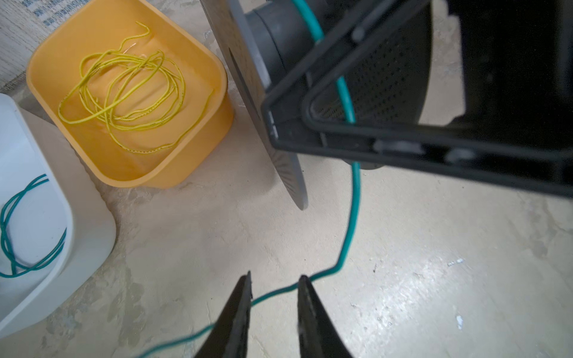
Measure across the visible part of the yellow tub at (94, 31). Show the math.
Real size ≈ 16.5 cm
Edges: (75, 149), (189, 35)
Size in the image = sqrt((189 - 75)^2 + (149 - 35)^2) = 161 px
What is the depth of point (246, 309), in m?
0.080
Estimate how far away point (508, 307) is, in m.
0.188
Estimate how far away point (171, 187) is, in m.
0.254
